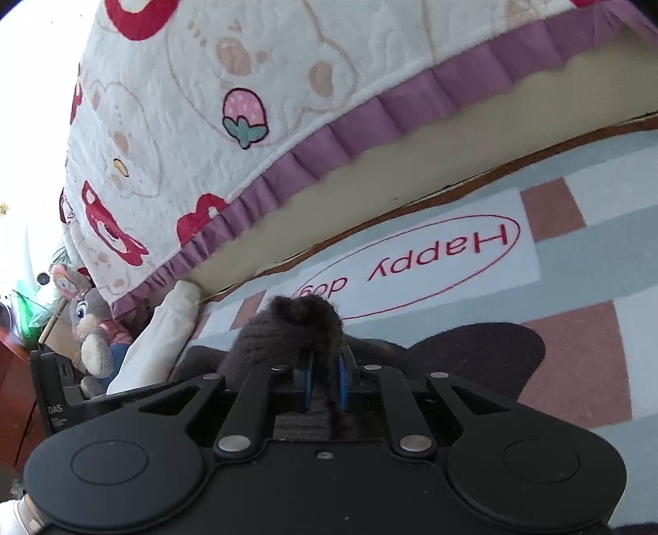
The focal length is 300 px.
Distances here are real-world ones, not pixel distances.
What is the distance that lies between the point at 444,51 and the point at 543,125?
114 mm

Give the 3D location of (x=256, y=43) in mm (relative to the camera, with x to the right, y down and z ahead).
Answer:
(-66, -231, 225)

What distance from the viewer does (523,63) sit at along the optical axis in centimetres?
16.3

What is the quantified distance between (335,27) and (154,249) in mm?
565

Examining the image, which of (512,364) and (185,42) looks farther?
(185,42)

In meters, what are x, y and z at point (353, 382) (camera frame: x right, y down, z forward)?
(0.009, 0.031, 0.091)

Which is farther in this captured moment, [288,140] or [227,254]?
[227,254]

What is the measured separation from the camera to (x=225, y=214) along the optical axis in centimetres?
43.6

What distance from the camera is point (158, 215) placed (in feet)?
1.611

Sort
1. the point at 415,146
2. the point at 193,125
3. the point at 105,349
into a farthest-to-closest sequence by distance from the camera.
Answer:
the point at 105,349 > the point at 193,125 > the point at 415,146

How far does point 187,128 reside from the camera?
330 millimetres

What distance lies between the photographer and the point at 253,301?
1.567 feet

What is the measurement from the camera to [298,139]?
0.305 m

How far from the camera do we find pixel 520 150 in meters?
0.230

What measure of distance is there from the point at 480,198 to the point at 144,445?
0.300 metres

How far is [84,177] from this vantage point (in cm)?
49.8

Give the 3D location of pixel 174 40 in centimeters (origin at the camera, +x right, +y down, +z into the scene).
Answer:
(-16.9, -27.2, 23.1)

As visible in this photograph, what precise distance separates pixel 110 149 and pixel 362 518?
58.4cm

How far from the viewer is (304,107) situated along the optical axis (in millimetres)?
273

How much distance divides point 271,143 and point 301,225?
0.125 m

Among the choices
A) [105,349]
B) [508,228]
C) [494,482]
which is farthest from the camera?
[105,349]

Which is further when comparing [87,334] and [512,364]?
[87,334]
